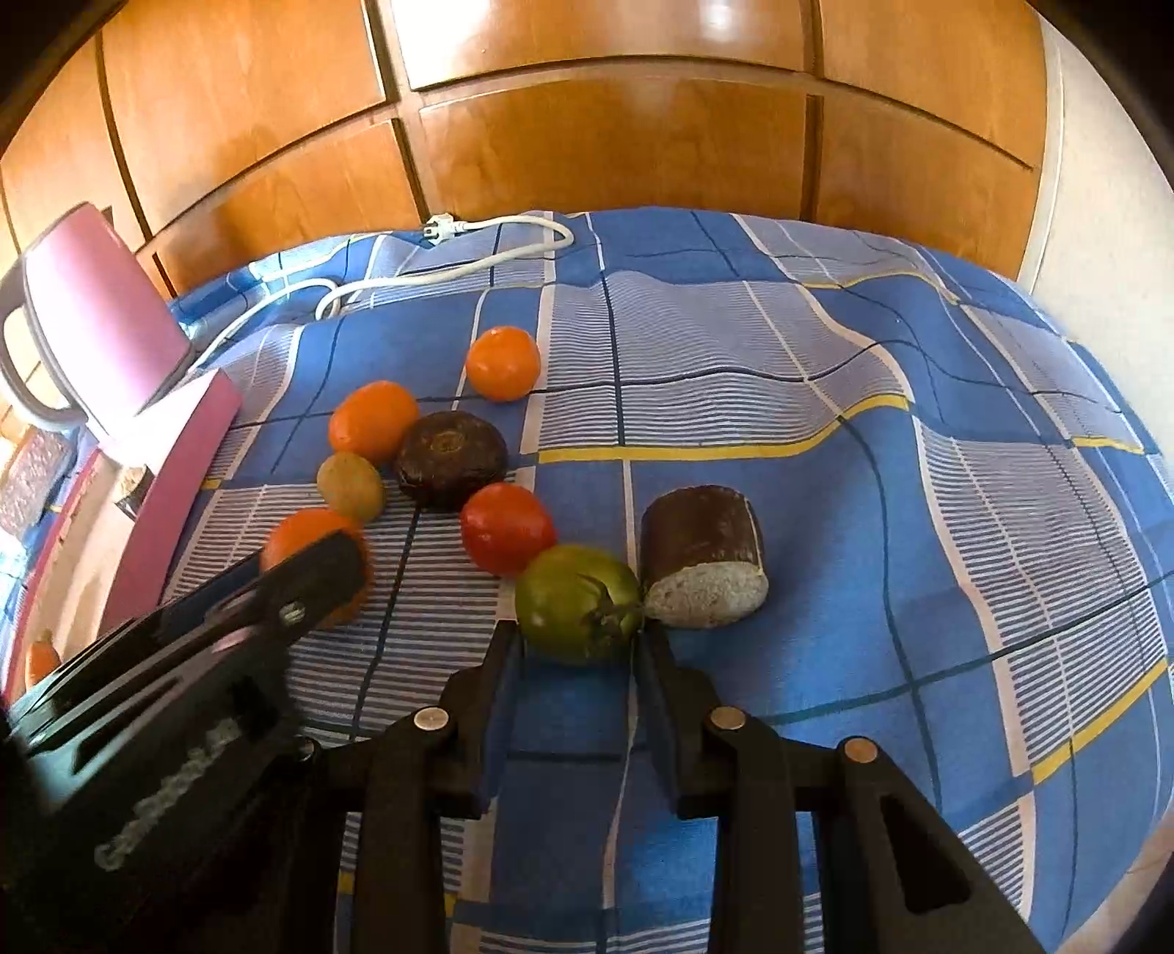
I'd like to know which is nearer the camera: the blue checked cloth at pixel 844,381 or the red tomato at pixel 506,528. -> the red tomato
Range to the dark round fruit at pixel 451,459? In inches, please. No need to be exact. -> 6 in
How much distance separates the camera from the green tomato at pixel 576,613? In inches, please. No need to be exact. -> 4 in
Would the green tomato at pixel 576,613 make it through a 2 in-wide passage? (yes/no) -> yes
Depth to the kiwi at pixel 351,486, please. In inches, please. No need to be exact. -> 6 in
